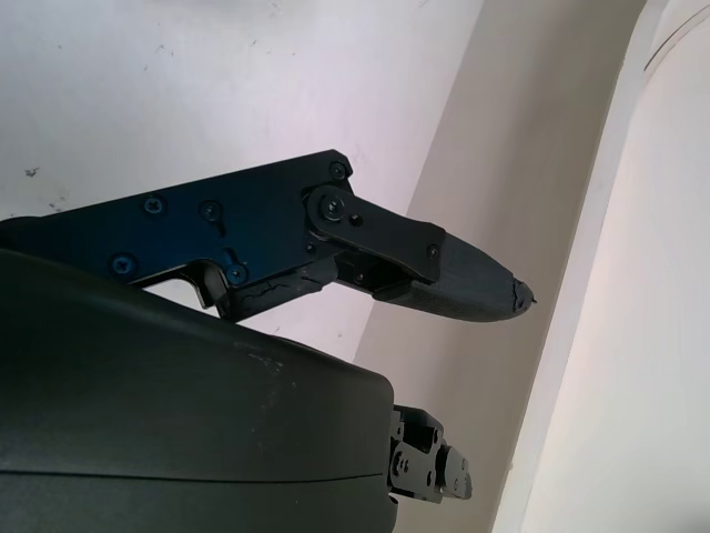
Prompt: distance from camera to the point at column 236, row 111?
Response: Around 11.9 in.

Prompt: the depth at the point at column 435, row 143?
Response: Roughly 30.5 in from the viewpoint.

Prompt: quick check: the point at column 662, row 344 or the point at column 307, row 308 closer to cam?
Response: It looks like the point at column 307, row 308 is nearer.

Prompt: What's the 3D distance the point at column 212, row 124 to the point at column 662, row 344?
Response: ~35.5 in

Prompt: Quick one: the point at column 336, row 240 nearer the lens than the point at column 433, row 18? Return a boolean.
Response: true

